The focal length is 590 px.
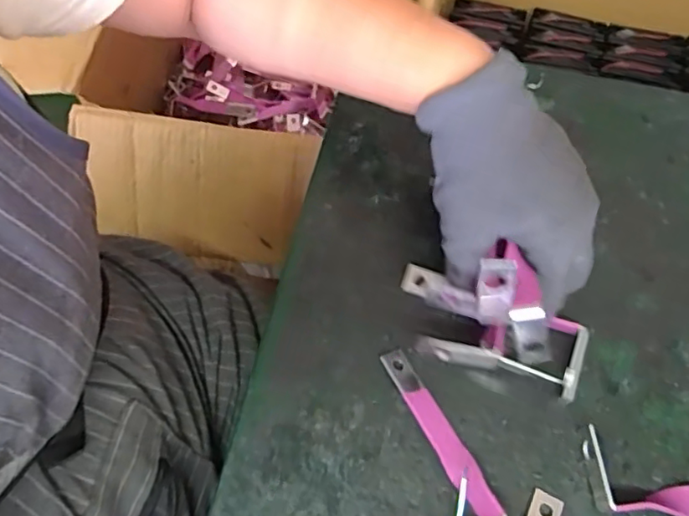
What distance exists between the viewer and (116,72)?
0.668 metres

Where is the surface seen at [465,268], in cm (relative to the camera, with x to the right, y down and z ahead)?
(6.1, 0.5, 29.2)

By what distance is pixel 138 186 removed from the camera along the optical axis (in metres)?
0.605

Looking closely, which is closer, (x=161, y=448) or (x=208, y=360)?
(x=161, y=448)

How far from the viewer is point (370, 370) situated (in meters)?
0.327

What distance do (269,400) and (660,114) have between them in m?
0.314

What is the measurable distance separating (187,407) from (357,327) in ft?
0.474

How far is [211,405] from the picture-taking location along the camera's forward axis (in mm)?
437

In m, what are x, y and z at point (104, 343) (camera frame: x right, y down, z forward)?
(-0.143, 0.051, 0.363)

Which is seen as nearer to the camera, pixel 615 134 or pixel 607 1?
pixel 615 134

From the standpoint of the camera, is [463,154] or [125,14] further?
[125,14]

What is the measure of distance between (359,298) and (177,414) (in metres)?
0.147

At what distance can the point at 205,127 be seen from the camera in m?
0.568

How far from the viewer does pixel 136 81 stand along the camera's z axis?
71.9 cm

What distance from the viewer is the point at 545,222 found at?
0.273 metres

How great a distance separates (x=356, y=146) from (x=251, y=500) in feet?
0.709

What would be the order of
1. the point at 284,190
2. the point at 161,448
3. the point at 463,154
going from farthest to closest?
the point at 284,190
the point at 161,448
the point at 463,154

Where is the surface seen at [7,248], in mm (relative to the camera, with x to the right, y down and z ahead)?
(-128, -4, 232)

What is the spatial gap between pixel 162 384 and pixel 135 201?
0.930 ft

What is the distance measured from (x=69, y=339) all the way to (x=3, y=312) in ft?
0.133

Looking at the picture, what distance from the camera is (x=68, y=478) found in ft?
1.066

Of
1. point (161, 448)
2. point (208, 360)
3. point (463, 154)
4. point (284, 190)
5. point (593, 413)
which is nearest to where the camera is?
point (463, 154)

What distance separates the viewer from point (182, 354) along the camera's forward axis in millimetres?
431
